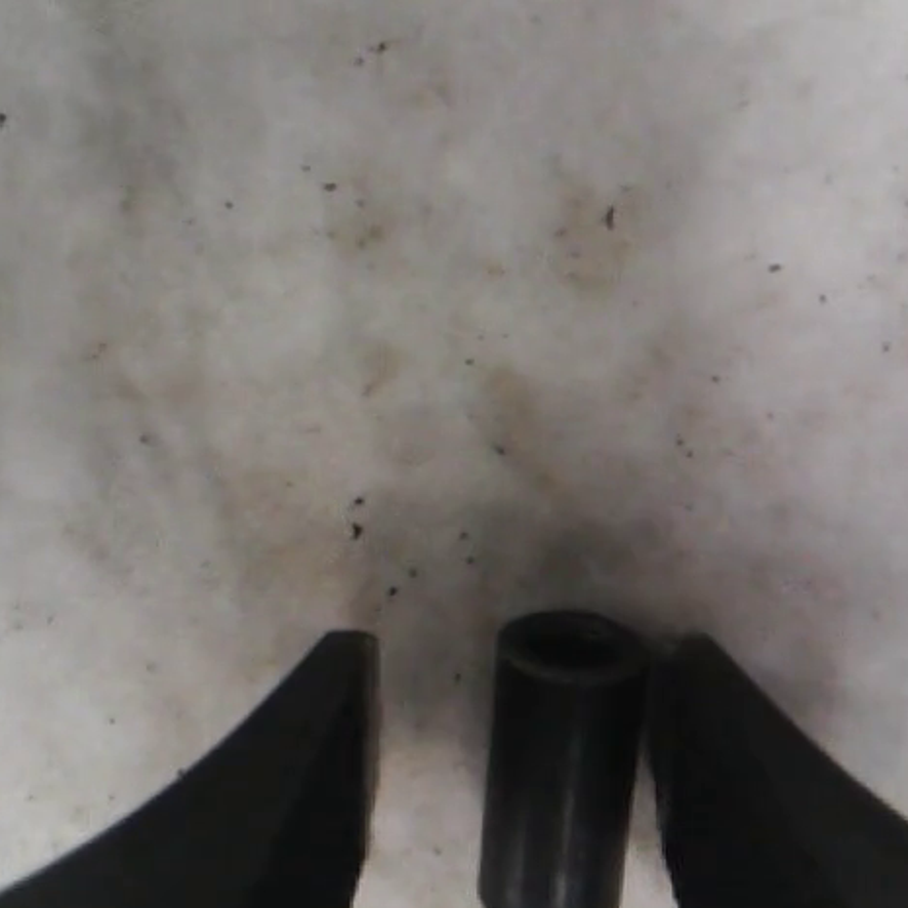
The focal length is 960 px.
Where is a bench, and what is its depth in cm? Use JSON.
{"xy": [457, 291], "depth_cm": 11.4}
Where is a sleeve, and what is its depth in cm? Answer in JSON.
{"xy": [557, 801], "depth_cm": 10.9}
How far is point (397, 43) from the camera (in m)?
0.11
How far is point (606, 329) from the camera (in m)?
0.11
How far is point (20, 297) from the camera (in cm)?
12.2
